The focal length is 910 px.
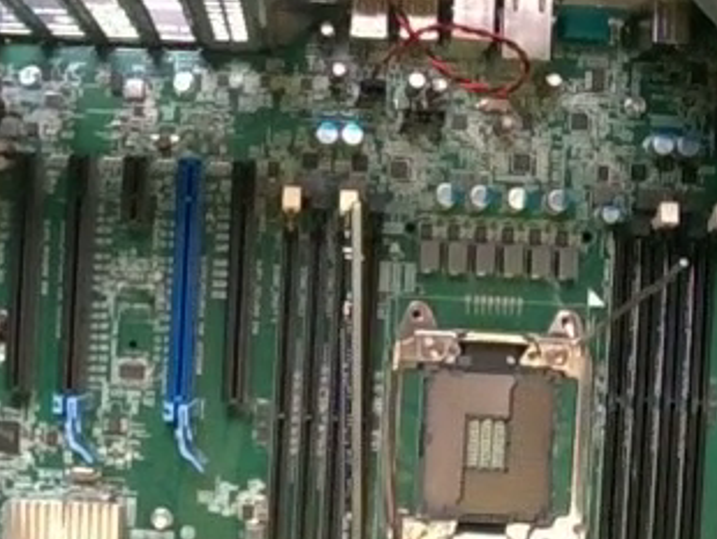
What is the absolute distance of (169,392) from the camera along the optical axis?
1.086 ft

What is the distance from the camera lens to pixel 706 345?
351 millimetres

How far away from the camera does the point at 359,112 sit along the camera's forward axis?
0.351m

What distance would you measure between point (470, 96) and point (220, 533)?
7.55 inches

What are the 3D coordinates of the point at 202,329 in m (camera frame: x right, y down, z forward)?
(-0.060, 0.023, 0.343)

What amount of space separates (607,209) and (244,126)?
0.457 feet

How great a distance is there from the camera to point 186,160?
1.103 ft

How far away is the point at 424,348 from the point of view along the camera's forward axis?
13.49 inches

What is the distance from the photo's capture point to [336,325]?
0.345 m

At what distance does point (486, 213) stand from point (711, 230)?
80 mm

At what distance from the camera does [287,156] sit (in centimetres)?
34.8

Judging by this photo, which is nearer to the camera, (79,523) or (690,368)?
(79,523)

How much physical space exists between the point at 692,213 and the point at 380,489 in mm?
153

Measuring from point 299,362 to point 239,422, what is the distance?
0.107 feet

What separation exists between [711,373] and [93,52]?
0.265m

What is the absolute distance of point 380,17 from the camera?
0.336 m

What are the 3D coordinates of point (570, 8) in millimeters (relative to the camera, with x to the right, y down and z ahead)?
(76, -95, 343)

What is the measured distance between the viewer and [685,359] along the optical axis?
0.352 metres

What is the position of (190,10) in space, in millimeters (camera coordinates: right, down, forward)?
(-56, -86, 303)
